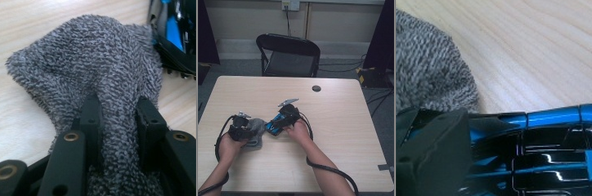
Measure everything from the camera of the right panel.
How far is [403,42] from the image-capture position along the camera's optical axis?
5.35 inches

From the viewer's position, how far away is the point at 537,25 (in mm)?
173

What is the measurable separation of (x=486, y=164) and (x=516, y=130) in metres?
0.018

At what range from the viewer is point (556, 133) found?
0.096 metres

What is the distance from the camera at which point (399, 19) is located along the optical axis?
0.507 feet

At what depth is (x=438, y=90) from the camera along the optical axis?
12.7 centimetres

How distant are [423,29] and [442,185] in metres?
0.089

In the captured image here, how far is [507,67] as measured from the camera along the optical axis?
0.161m

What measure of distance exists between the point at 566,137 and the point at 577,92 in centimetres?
5.2

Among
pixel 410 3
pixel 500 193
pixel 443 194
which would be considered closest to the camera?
pixel 443 194

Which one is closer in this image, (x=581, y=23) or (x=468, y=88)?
(x=468, y=88)

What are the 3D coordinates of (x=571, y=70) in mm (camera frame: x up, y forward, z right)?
(17, 148, 47)

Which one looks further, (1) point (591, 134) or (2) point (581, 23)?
(2) point (581, 23)

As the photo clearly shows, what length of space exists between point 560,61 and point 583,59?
14 millimetres

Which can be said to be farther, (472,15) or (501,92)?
(472,15)

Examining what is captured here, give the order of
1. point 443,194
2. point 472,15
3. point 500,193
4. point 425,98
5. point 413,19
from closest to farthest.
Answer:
1. point 443,194
2. point 500,193
3. point 425,98
4. point 413,19
5. point 472,15

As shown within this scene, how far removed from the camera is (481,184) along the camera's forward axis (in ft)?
0.313

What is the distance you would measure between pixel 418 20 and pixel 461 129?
87 mm

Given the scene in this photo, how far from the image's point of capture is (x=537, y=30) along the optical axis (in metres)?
0.171

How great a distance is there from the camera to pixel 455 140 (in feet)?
0.261

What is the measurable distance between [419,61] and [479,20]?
2.84 inches

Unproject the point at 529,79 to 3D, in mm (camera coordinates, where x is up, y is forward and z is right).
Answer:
(12, 152, 22)

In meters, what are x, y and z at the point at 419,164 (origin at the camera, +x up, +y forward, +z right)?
(-0.016, 0.062, -0.017)
